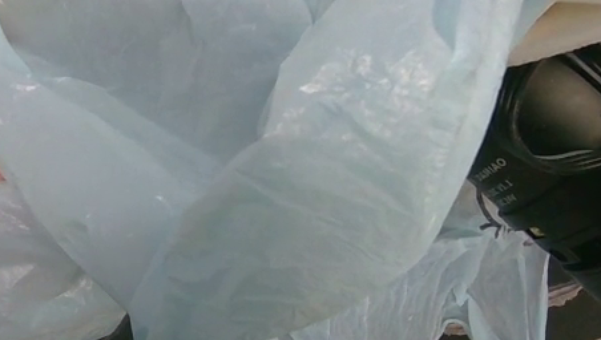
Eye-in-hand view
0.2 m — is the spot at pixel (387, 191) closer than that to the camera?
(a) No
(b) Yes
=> (b)
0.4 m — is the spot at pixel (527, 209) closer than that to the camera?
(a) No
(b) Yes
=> (b)
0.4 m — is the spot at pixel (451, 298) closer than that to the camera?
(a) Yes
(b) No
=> (a)
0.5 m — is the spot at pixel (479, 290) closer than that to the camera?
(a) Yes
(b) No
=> (a)
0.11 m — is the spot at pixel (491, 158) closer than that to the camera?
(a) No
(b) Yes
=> (a)
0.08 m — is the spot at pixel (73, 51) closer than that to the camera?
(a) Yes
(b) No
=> (b)
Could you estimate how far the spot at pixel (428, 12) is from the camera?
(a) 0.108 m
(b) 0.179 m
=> (a)
